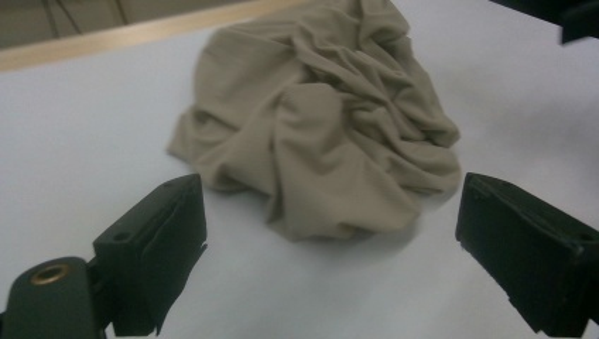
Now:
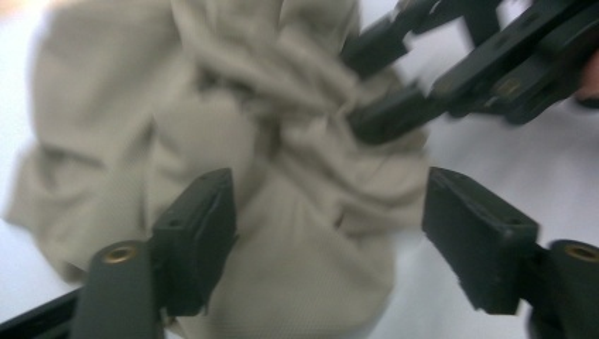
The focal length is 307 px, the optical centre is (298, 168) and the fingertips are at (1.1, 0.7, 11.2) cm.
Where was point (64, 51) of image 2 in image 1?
[217, 55]
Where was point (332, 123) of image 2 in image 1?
[389, 110]
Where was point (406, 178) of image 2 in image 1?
[435, 154]
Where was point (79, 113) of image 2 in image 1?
[222, 93]
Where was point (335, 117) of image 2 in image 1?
[391, 107]
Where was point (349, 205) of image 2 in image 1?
[396, 160]
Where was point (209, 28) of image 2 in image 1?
[314, 46]
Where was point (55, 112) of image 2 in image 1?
[207, 90]
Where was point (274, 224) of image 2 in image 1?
[346, 165]
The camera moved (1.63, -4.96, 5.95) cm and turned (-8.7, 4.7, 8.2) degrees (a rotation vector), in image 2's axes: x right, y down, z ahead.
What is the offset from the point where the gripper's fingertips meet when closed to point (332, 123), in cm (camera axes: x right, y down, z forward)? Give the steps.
Match in image 1: (389, 110)
Lens distortion: small
Without the rotation = (389, 110) rotated by (8.7, -4.7, -8.2) degrees = (353, 51)
Parallax in y = 51 − 123 = -72 px
Pixels from centre = 51 − 168 = -117 px
Depth = (focal length × move down − pixels from centre × move ahead) / parallax = (307 × (-4.96) − (-117) × 5.95) / (-72) = (-1522.72 − (-696.15)) / (-72) = -826.57 / (-72) = 11.5 cm
Right of the camera = (x − centre x) × depth / focal length = (332 − 298) × 11.5 / 307 = 1.3 cm
Down from the camera = (y − centre y) × depth / focal length = (123 − 168) × 11.5 / 307 = -1.7 cm
Offset = (right, down, depth) − fingertips = (1.3, -1.7, 11.5) − (1.1, 0.7, 11.2) = (0.2, -2.4, 0.3) cm
Between the fingers? no
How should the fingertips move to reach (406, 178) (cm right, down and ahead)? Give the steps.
Match in image 1: (435, 154)
Lens distortion: small
Without the rotation = (435, 154) rotated by (8.7, -4.7, -8.2) degrees = (402, 90)
Parallax in y = 90 − 178 = -88 px
Pixels from centre = 90 − 168 = -78 px
Depth = (focal length × move down − pixels from centre × move ahead) / parallax = (307 × (-4.96) − (-78) × 5.95) / (-88) = (-1522.72 − (-464.1)) / (-88) = -1058.62 / (-88) = 12.0 cm
Right of the camera = (x − centre x) × depth / focal length = (406 − 298) × 12.0 / 307 = 4.2 cm
Down from the camera = (y − centre y) × depth / focal length = (178 − 168) × 12.0 / 307 = 0.4 cm
Offset = (right, down, depth) − fingertips = (4.2, 0.4, 12.0) − (1.1, 0.7, 11.2) = (3.1, -0.3, 0.8) cm
Between the fingers? maybe
